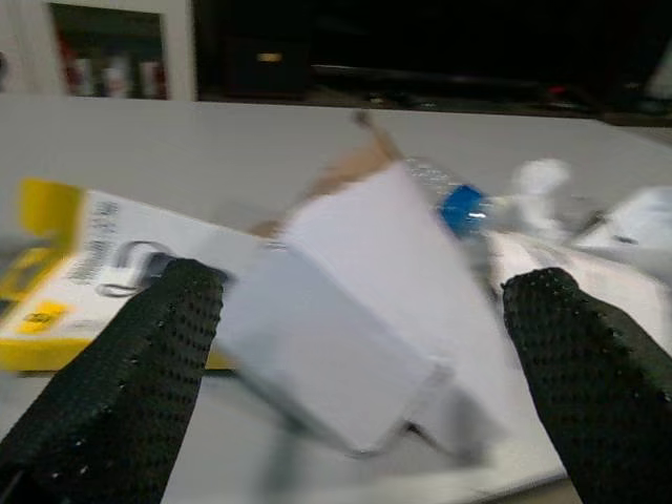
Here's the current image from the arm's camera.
Comparing pixel (x=108, y=81) with pixel (x=385, y=382), the nearer to the camera is pixel (x=385, y=382).
From the look of it, pixel (x=417, y=415) is 191 millimetres from the camera.
From pixel (x=613, y=261) to pixel (x=417, y=415) it is 237 millimetres.
Pixel (x=613, y=261) lies at roughly 330 millimetres from the camera.
The depth of pixel (x=69, y=470) is 51 millimetres.
For pixel (x=481, y=410) versus pixel (x=89, y=281), closer to the camera is pixel (x=481, y=410).
The distance from pixel (x=108, y=81) to pixel (x=481, y=410) is 1163 millimetres.
